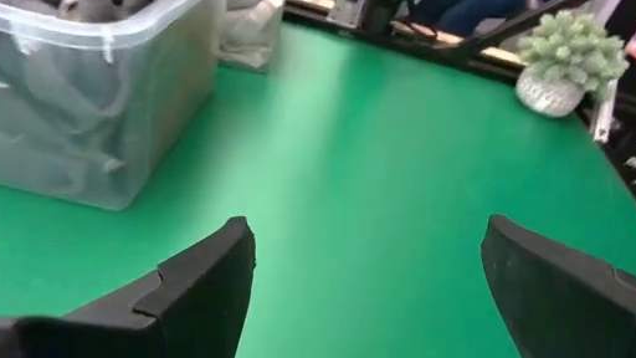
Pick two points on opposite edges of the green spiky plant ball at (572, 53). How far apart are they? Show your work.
Actual span ~ 10.6 cm
Opposite edges: (564, 80), (586, 14)
Span in pixels = sqrt((586 - 564)**2 + (80 - 14)**2) = 70 px
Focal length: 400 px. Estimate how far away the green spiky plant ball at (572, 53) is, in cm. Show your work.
Depth = focal length * actual span / span in pixels = 400 * 10.6 / 70 = 60.6 cm
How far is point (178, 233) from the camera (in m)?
0.342
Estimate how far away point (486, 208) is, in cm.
45.9
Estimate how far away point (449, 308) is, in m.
0.345
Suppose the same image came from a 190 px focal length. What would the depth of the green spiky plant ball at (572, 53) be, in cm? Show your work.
Depth = focal length * actual span / span in pixels = 190 * 10.6 / 70 = 28.8 cm
